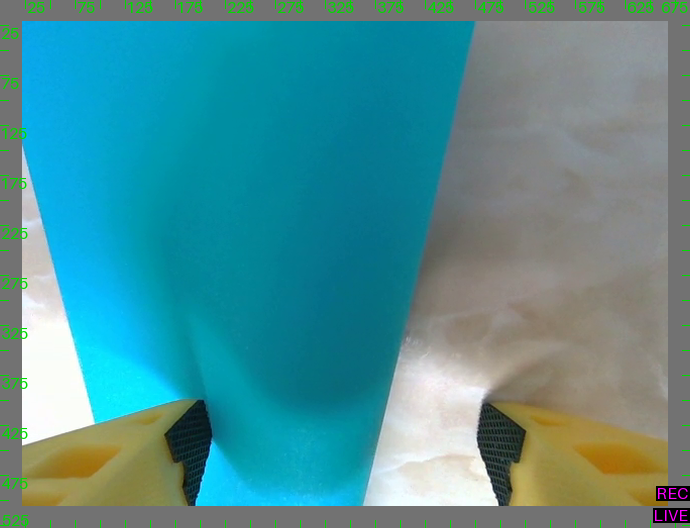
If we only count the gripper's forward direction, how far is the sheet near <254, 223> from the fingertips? roughly 0.7 cm
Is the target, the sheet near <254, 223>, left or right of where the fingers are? left
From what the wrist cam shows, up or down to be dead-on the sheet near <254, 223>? up
